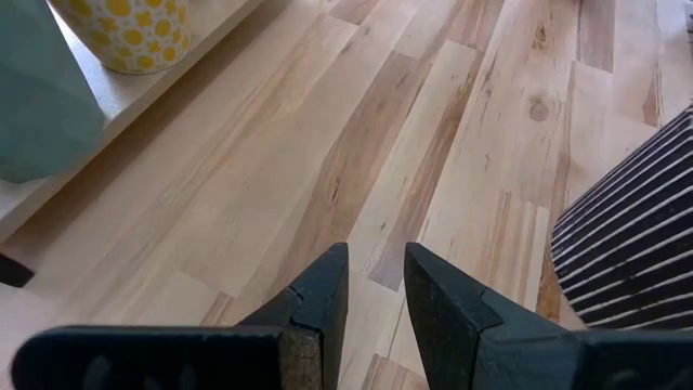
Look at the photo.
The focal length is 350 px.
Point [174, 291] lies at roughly 8.4in from the camera.
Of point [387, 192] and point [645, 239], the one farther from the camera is point [387, 192].
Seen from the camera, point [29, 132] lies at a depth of 6.7in.
